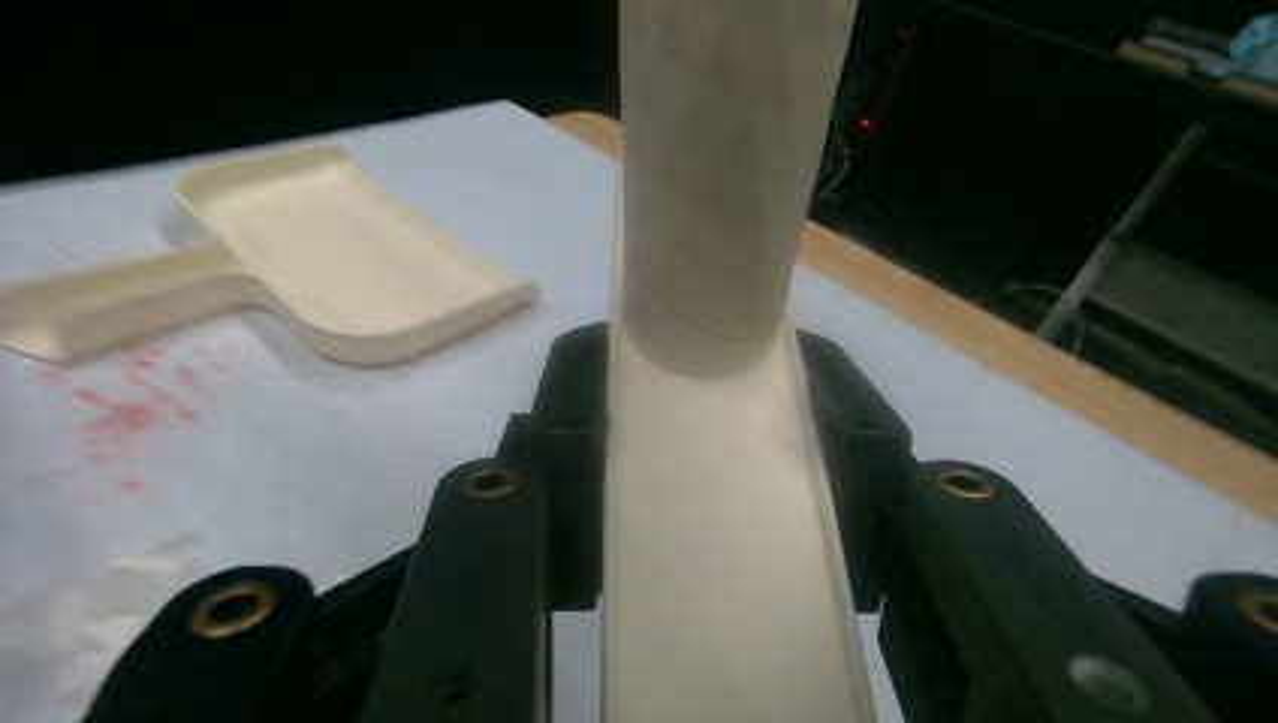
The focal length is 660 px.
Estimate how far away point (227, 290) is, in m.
0.27
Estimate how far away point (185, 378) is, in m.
0.25
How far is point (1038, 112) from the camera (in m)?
1.42
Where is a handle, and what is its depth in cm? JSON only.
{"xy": [82, 311], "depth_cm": 23.9}
